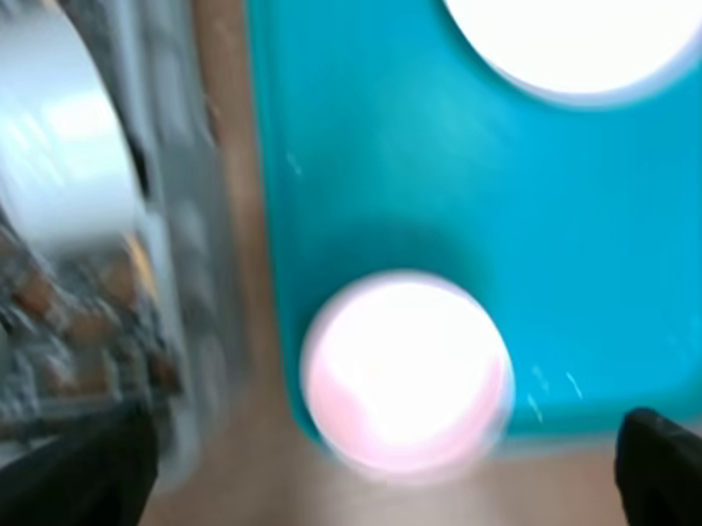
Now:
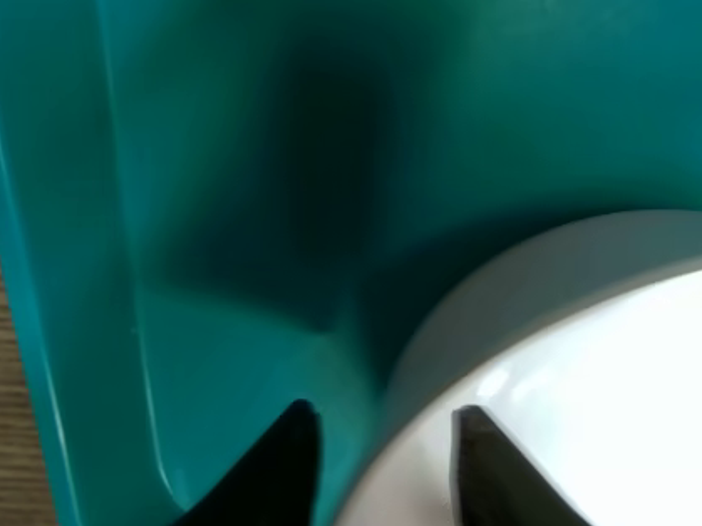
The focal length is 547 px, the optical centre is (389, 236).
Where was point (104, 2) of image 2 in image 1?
[307, 252]
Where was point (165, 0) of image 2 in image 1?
[323, 250]
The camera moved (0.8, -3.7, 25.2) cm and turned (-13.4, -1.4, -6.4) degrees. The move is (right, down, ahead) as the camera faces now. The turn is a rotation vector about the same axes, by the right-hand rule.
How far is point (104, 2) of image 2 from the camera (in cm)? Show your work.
Same point in image 1: (307, 252)
Lens distortion: small
Without the rotation = (307, 252) rotated by (13.4, 1.4, 6.4) degrees = (325, 114)
Parallax in x = 325 − 104 = 221 px
Pixels from centre = 325 − 389 = -64 px
Depth = (focal length × move right − pixels from centre × move ahead) ÷ parallax = (547 × 0.8 − (-64) × 25.2) ÷ 221 = (437.6 − (-1612.8)) ÷ 221 = 2050.4 ÷ 221 = 9.3 cm
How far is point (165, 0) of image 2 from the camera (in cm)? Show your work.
Same point in image 1: (323, 250)
Lens distortion: small
Without the rotation = (323, 250) rotated by (13.4, 1.4, 6.4) degrees = (341, 114)
Parallax in x = 341 − 165 = 176 px
Pixels from centre = 341 − 389 = -48 px
Depth = (focal length × move right − pixels from centre × move ahead) ÷ parallax = (547 × 0.8 − (-48) × 25.2) ÷ 176 = (437.6 − (-1209.6)) ÷ 176 = 1647.2 ÷ 176 = 9.4 cm
